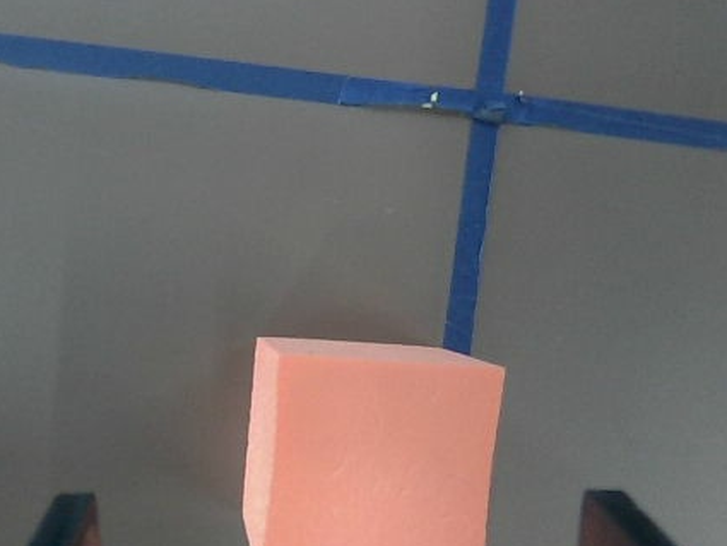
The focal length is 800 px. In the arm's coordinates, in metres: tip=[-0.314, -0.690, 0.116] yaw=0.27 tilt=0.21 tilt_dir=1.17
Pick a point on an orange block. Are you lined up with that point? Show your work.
Orange block: pixel (370, 452)
Spot straight below the gripper: (302, 461)
Error right in the picture ≈ 0.018 m
Error up in the picture ≈ 0.001 m
Picture right, in the arm's axes = (cos(yaw), sin(yaw)) = (cos(0.27), sin(0.27)) = (0.964, 0.267)
Picture up, in the arm's axes = (-sin(yaw), cos(yaw)) = (-0.267, 0.964)
Move = error right × picture right + error up × picture up = 0.018 × (0.964, 0.267) + 0.001 × (-0.267, 0.964) = (0.017, 0.006) m
Target = tip + move = (-0.314, -0.690) + (0.017, 0.006) = (-0.297, -0.684) m
Length of the move = √(0.017² + 0.006²) = 0.018 m
Lined up (within 0.02 m)? 0.018 < 0.02, so yes
